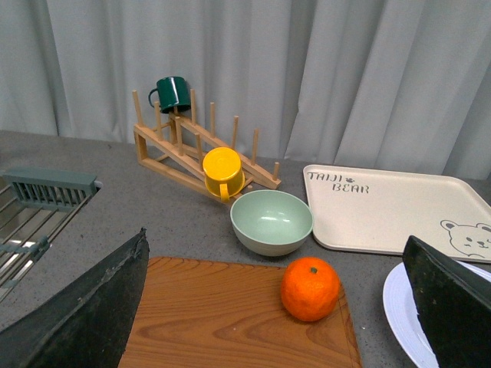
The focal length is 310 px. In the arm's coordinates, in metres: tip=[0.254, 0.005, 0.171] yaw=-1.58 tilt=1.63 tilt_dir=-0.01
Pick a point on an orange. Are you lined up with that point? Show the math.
Orange: at (310, 288)
Going straight down, the gripper lands: below the picture
Gap right in the picture ≈ 0.072 m
Gap up in the picture ≈ 0.187 m
Picture right, in the arm's axes = (cos(yaw), sin(yaw)) = (cos(-1.58), sin(-1.58)) = (-0.009, -1.000)
Picture up, in the arm's axes = (-sin(yaw), cos(yaw)) = (1.000, -0.009)
Move = gap right × picture right + gap up × picture up = 0.072 × (-0.009, -1.000) + 0.187 × (1.000, -0.009) = (0.186, -0.074) m
New position = tip + move = (0.254, 0.005) + (0.186, -0.074) = (0.440, -0.069) m
Length of the move = √(0.186² + (-0.074)²) = 0.200 m
Lined up (within 0.02 m)? 0.200 ≥ 0.02, so no
